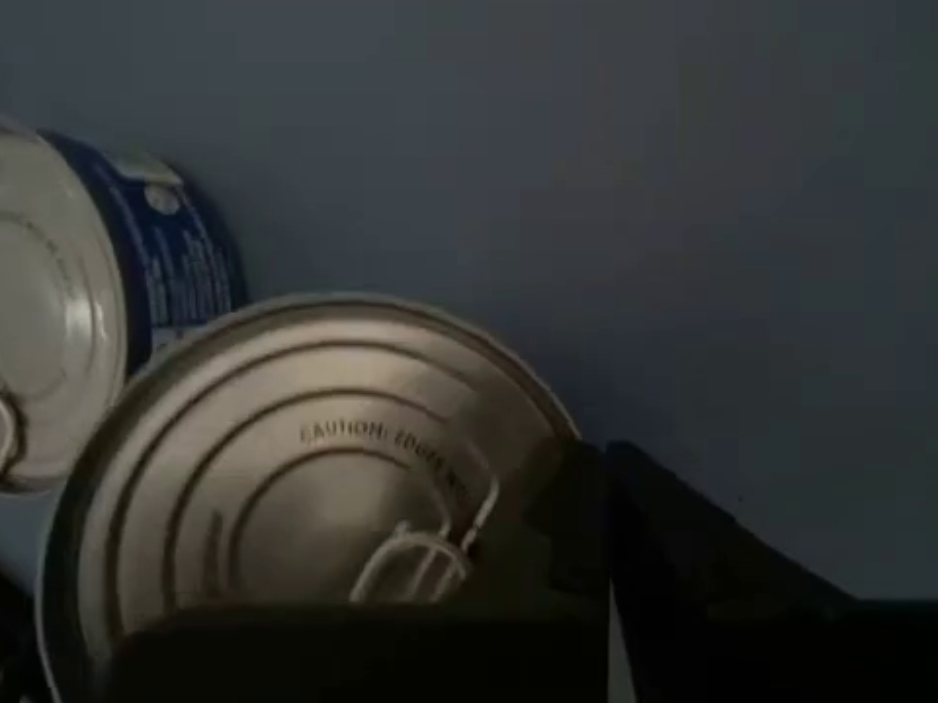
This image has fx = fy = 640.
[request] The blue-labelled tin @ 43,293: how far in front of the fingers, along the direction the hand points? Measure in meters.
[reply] About 0.037m.
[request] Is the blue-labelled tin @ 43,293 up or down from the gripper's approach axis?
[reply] Up.
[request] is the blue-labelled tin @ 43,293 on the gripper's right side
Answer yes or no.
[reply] No.
